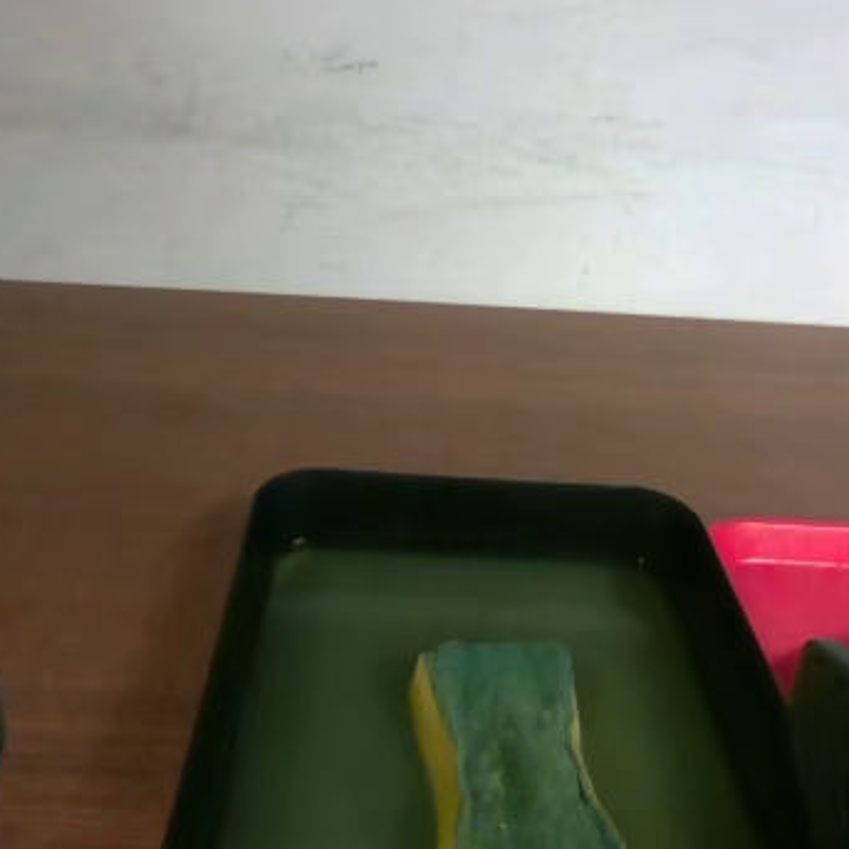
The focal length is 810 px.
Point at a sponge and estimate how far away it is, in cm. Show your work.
Pixel: (493, 711)
Endpoints: (428, 767), (578, 736)
Apparent size = √((578 - 428)² + (767 - 736)²) = 153 px
Real size ≈ 4.9 cm
Distance = focal length × real size / apparent size = 810 × 4.9 / 153 = 25.9 cm
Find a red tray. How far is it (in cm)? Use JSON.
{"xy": [835, 580], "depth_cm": 36.8}
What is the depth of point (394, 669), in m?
0.31
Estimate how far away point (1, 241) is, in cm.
59.4
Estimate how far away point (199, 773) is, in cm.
23.3
